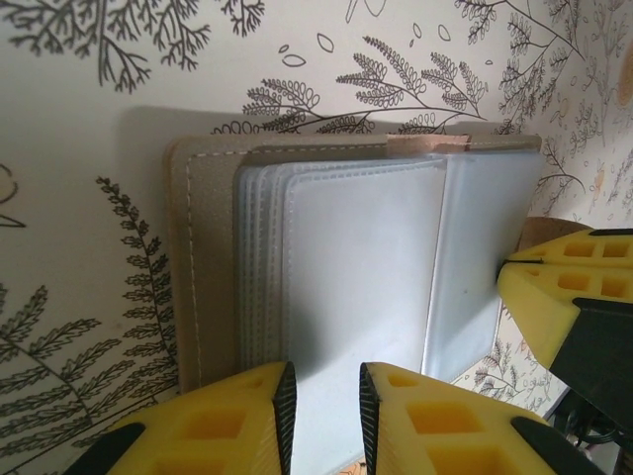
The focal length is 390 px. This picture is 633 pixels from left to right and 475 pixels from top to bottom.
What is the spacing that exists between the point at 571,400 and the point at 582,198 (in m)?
0.211

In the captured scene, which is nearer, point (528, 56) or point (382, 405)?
point (382, 405)

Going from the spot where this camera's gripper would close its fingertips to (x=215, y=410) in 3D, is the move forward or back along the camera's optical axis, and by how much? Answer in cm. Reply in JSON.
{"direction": "back", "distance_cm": 2.4}

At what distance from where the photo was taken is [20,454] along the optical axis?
7.0 cm

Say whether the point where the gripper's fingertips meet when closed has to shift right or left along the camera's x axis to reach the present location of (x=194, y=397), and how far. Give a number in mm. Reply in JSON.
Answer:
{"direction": "left", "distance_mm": 25}

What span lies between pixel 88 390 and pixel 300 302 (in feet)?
0.153

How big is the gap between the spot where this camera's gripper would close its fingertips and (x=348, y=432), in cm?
4.1

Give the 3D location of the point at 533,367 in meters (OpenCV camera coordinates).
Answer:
(0.144, 0.087, 0.258)

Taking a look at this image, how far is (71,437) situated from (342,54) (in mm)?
102

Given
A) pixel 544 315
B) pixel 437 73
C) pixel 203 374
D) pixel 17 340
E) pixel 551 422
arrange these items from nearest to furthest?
pixel 17 340 < pixel 203 374 < pixel 437 73 < pixel 544 315 < pixel 551 422

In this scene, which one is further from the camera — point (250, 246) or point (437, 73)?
point (437, 73)

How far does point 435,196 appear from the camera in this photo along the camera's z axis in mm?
119

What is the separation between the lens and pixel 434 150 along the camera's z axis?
0.383 ft

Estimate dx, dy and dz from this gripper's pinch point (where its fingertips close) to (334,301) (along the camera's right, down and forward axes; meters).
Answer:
(0.002, -0.018, 0.006)

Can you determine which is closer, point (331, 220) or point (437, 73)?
point (331, 220)

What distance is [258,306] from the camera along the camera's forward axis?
8.8 cm

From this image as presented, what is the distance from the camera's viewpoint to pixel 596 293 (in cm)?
13.2

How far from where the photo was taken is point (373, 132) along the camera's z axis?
10.8cm

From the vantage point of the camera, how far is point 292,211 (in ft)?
0.274

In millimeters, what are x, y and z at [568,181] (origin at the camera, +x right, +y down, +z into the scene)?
(140, -32, 215)

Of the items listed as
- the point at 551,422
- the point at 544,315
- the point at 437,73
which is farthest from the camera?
the point at 551,422

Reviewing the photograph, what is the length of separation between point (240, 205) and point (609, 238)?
0.495 ft

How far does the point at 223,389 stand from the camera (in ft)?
0.245

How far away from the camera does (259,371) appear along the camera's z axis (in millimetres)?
83

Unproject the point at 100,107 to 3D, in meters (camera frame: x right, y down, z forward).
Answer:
(-0.037, -0.022, 0.065)

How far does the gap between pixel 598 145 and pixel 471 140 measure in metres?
0.160

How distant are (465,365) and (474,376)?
30 mm
